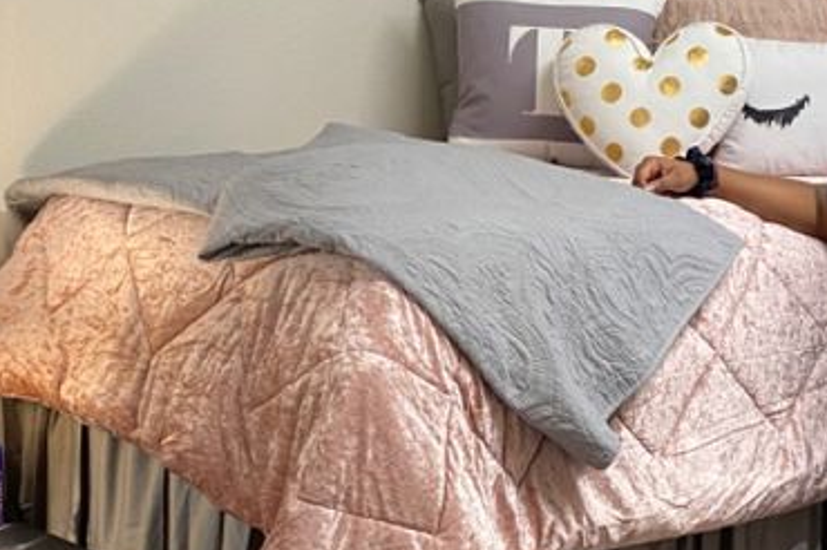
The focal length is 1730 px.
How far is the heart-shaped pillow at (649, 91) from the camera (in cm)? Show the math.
Endpoints: (552, 91), (745, 91)
Physical size ≈ 29.9 cm
Apparent size = 745 - 552 = 193 px
Distance from the camera = focal length × physical size / apparent size = 1730 × 29.9 / 193 = 268.0 cm
